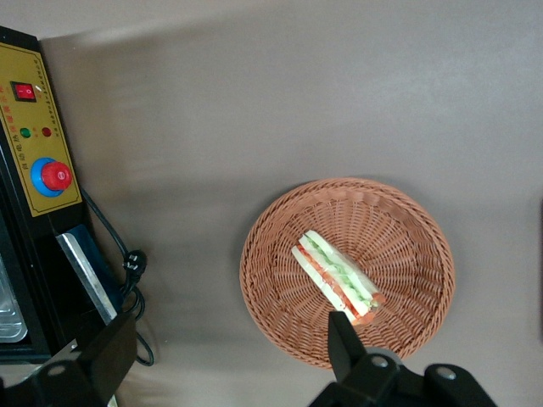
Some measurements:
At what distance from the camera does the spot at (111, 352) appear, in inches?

4.8 inches

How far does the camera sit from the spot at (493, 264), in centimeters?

47.6 centimeters

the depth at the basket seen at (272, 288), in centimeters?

52.6 centimeters

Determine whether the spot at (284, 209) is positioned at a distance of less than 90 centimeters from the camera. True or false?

true

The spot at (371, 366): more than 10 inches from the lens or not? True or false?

false

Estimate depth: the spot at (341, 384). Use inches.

3.5 inches

